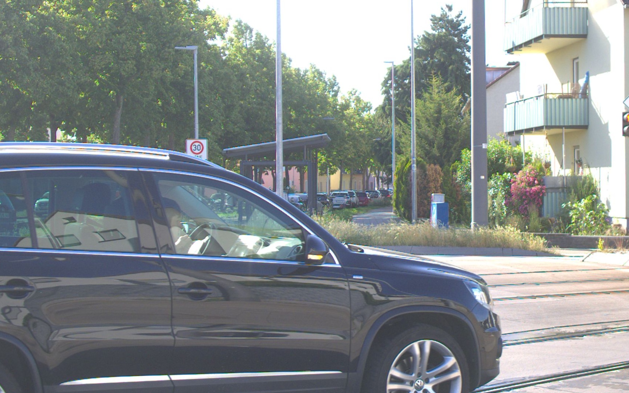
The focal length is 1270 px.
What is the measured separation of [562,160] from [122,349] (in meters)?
37.3

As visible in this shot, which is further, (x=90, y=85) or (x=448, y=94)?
(x=448, y=94)

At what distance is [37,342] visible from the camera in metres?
6.08

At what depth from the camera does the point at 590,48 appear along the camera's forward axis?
39464mm

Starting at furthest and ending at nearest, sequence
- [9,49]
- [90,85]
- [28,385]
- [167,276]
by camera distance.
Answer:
1. [90,85]
2. [9,49]
3. [167,276]
4. [28,385]

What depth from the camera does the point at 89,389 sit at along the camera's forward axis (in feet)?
20.5

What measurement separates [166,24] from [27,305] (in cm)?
4584

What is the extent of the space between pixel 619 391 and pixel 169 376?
4.07 metres

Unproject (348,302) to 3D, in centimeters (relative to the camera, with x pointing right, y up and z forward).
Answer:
(19, -58, 695)

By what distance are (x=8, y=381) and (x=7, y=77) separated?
40306 millimetres

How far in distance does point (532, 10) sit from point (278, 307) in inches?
1570

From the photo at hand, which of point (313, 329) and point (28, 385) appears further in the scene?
point (313, 329)

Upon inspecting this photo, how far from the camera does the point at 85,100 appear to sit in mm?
51806

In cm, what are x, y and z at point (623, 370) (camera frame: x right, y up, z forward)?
(244, -137, 1005)

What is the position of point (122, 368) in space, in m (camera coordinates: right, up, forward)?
(-0.96, -0.85, 6.32)

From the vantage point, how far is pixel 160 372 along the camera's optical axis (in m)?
6.32

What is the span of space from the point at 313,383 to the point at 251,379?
355 millimetres

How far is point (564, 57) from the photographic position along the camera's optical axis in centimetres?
4214

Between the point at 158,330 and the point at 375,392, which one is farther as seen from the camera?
the point at 375,392

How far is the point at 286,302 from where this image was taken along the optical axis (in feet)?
22.1

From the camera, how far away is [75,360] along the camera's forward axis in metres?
6.23

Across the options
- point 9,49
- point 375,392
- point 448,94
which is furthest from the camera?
point 448,94

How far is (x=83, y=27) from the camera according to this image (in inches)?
1967
